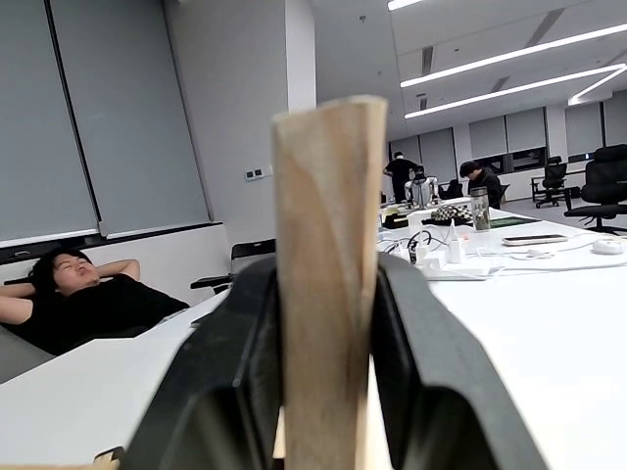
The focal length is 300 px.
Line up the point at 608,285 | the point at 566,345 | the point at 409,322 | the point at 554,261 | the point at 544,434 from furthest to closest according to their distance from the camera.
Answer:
the point at 554,261
the point at 608,285
the point at 566,345
the point at 544,434
the point at 409,322

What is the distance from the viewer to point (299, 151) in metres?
0.07

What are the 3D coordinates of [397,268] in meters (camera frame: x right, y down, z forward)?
(0.020, 0.005, 0.076)

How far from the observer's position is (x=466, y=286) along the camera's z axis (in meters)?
0.56

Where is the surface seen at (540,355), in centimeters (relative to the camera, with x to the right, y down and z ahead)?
(23.7, 11.5, 31.8)

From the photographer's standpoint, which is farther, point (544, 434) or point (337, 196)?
point (544, 434)

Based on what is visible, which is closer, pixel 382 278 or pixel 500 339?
pixel 382 278

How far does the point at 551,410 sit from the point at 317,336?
282 mm

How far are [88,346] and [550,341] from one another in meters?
0.79

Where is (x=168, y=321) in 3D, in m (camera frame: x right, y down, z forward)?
(-0.339, 0.166, 0.675)

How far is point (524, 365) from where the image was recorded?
12.13 inches

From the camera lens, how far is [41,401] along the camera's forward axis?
0.41 m

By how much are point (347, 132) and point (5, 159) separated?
1.98 meters

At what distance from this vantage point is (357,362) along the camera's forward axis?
0.241 ft

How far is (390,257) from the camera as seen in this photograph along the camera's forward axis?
8.1 centimetres

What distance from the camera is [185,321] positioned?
0.66 m

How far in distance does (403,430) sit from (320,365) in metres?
0.02

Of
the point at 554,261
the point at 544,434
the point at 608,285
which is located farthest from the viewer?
the point at 554,261

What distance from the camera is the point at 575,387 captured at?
0.27 meters

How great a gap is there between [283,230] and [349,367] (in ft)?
0.12

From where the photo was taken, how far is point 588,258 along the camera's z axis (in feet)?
1.89

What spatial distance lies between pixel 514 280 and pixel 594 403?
0.35 meters

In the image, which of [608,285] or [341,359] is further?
[608,285]
